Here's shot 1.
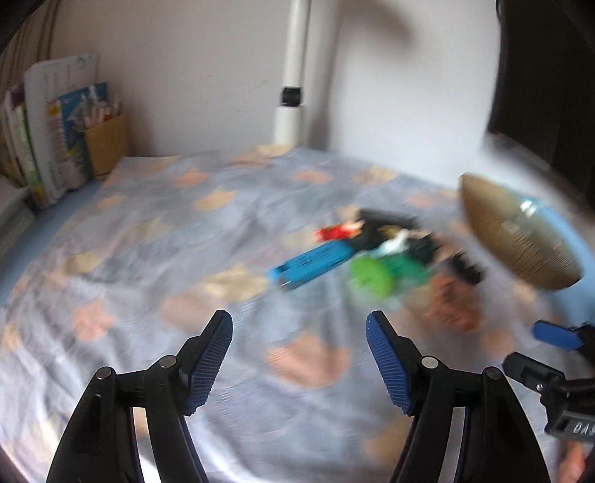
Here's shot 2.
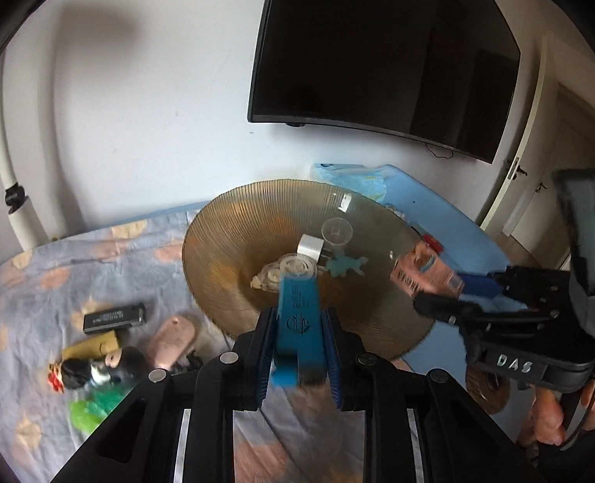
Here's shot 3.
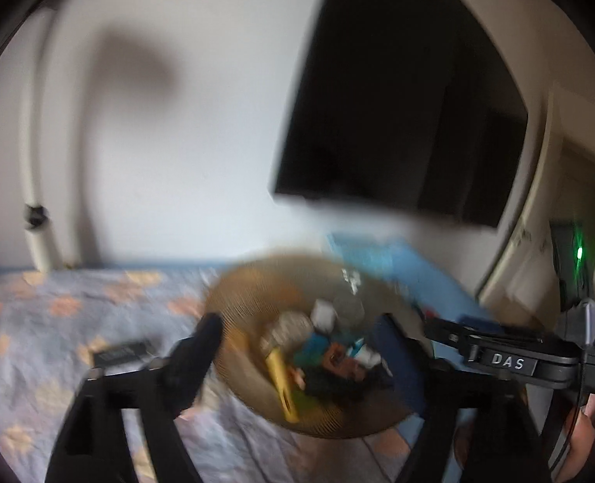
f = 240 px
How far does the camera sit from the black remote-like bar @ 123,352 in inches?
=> 7.6 in
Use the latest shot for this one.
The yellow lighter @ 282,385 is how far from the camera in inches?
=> 7.5 in
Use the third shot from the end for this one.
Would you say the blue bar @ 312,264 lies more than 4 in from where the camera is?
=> yes
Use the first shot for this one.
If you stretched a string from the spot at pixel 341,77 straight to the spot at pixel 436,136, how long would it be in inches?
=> 8.7 in
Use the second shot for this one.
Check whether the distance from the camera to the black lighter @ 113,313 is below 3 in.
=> no
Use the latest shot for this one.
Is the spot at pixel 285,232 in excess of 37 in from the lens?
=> no
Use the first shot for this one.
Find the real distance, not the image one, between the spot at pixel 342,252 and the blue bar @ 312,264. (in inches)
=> 1.4 in
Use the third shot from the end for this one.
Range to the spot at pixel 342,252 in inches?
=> 9.0 in
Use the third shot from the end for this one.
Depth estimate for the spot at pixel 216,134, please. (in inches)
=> 16.6 in
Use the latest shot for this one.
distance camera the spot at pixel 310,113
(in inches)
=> 10.0 in
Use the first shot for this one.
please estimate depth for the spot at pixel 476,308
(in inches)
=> 6.7 in
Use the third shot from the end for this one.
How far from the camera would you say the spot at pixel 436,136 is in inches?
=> 15.4 in
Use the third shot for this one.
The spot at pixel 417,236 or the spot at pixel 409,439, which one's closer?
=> the spot at pixel 409,439
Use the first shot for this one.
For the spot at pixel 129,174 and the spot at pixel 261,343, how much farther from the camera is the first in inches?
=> 7.5 in
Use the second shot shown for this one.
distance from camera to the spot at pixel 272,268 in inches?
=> 10.9 in
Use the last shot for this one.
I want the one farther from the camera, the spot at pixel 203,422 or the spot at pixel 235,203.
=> the spot at pixel 235,203
